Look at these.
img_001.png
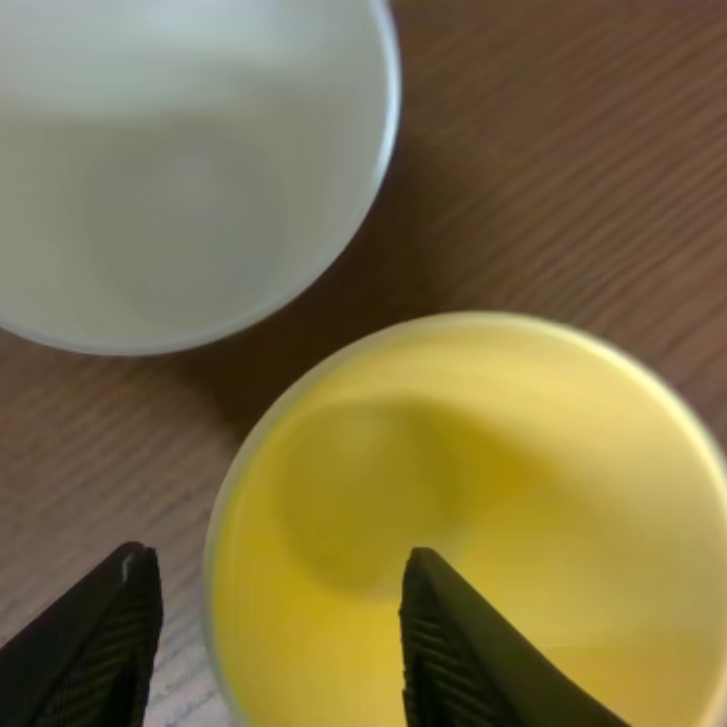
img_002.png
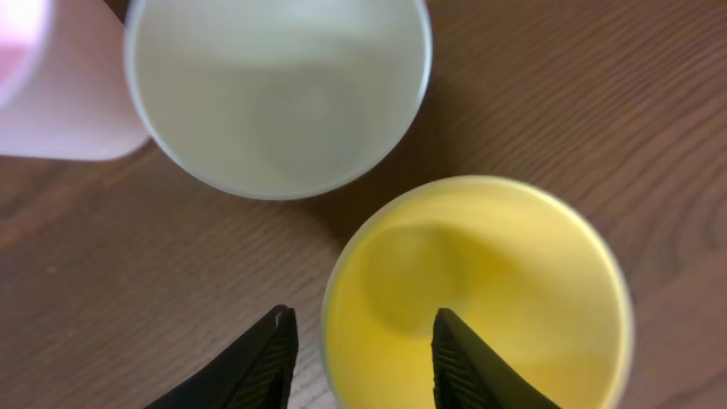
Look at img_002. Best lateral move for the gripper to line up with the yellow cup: right.
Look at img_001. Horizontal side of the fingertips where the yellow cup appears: right
